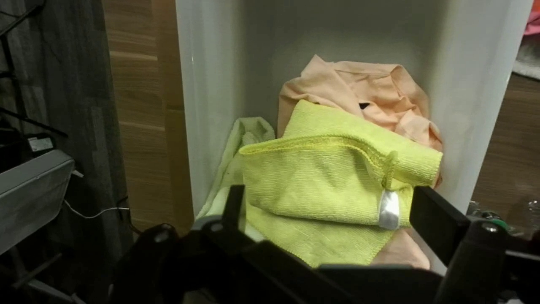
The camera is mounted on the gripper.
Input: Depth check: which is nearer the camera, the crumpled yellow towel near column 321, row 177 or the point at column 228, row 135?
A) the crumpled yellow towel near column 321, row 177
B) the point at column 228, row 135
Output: A
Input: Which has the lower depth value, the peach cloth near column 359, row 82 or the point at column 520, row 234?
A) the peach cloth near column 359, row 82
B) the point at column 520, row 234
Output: A
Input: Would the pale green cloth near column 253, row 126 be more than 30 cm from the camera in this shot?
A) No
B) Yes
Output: B
